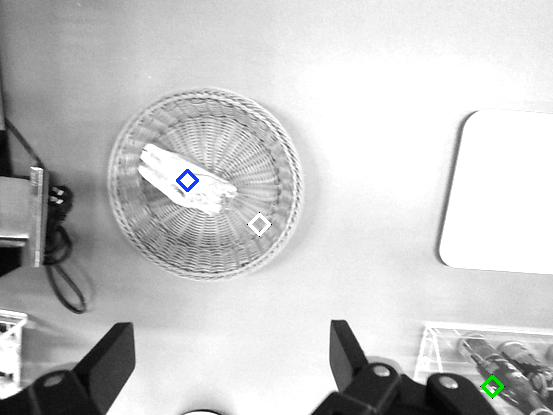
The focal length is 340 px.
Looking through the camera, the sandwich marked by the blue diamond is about 17.1 inches away.
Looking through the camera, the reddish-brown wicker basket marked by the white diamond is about 21.9 inches away.
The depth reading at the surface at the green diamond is 21.2 inches.
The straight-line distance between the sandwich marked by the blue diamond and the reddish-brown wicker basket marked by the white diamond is 6.3 inches.
